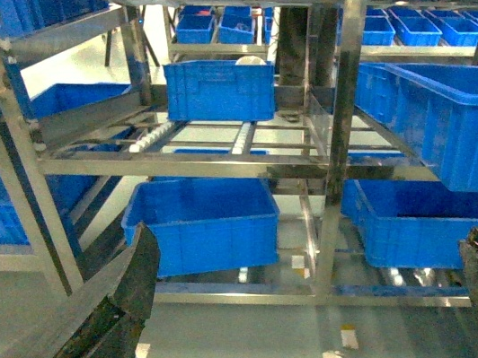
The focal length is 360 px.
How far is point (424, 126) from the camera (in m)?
0.742
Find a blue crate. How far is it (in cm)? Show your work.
Position in the image: (207, 89)
Opposite edges: (167, 91), (273, 91)
Apparent size = 273 - 167 = 106 px
Real size ≈ 30.4 cm
Depth = focal length * real size / apparent size = 360 * 30.4 / 106 = 103.2 cm
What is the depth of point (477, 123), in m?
0.573
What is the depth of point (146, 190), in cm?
120.3
